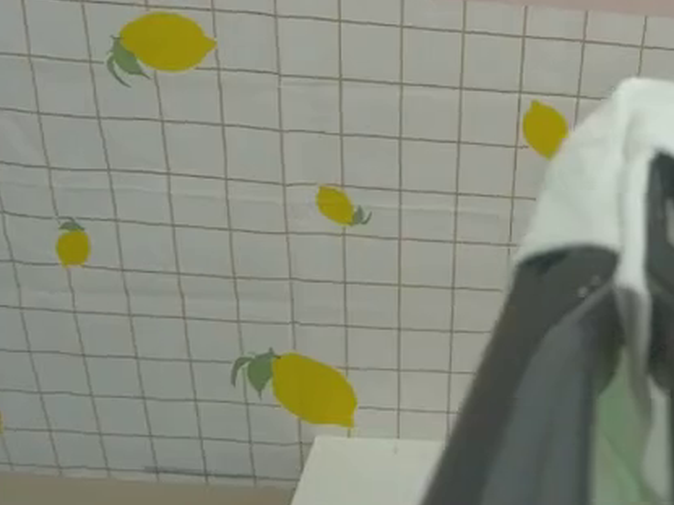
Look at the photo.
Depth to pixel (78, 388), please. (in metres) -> Maybe 0.908 metres.
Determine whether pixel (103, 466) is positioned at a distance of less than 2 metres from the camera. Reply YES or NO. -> YES
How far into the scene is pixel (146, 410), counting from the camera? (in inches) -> The depth is 35.8 inches.
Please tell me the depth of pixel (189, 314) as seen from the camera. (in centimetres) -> 83.1 centimetres or so.
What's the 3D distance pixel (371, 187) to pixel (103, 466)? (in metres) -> Approximately 0.443 metres.
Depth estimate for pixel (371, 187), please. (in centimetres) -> Around 71.7 centimetres.
